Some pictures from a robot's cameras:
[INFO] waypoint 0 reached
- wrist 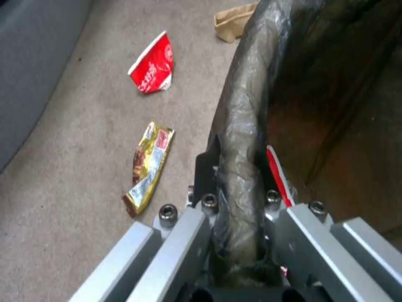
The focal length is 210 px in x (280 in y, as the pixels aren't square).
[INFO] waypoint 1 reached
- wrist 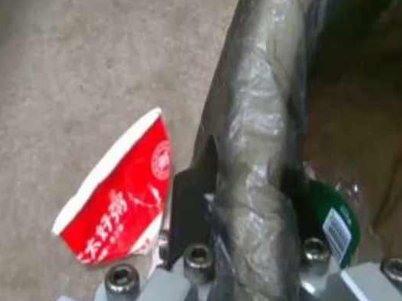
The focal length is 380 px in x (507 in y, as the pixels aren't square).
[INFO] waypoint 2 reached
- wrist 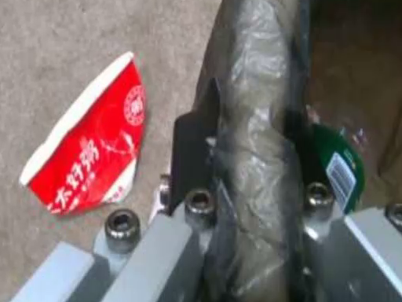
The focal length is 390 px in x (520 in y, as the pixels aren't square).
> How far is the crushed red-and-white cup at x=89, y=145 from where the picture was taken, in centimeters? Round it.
45 cm
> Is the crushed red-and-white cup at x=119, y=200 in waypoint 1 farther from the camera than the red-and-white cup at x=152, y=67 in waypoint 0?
nope
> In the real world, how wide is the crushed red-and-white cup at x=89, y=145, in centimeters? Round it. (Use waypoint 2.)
10 cm
